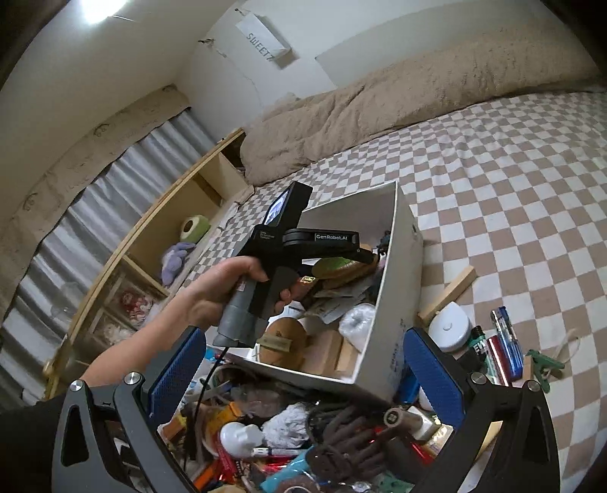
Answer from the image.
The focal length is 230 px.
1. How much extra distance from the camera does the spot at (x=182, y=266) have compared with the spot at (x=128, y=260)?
9.6 inches
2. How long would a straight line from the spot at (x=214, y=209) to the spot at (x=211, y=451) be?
49.6 inches
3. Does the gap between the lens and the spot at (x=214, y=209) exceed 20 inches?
Yes
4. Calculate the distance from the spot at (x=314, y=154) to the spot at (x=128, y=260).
33.3 inches
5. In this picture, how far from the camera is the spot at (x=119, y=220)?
34.7 inches
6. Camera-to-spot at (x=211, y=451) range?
9.3 inches
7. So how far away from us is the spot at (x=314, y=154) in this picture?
35.2 inches
